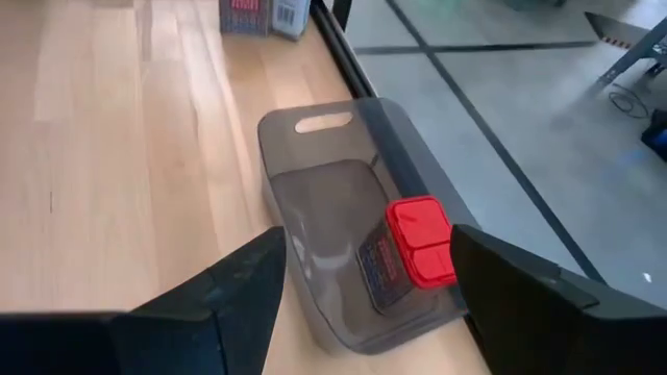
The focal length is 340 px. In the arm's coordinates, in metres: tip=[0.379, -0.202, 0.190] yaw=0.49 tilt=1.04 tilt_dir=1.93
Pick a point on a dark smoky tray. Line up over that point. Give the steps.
Dark smoky tray: at (344, 188)
Spot straight below the gripper: (291, 364)
Gap right in the picture ≈ 0.041 m
Gap up in the picture ≈ 0.166 m
Picture right, in the arm's axes = (cos(yaw), sin(yaw)) = (cos(0.49), sin(0.49)) = (0.882, 0.471)
Picture up, in the arm's axes = (-sin(yaw), cos(yaw)) = (-0.471, 0.882)
Move = gap right · picture right + gap up · picture up = 0.041 · (0.882, 0.471) + 0.166 · (-0.471, 0.882) = (-0.042, 0.166) m
Target = tip + move = (0.379, -0.202) + (-0.042, 0.166) = (0.337, -0.036) m
Length of the move = √((-0.042)² + 0.166²) = 0.171 m
Lined up to begin with (within 0.02 m)? 0.171 ≥ 0.02, so no
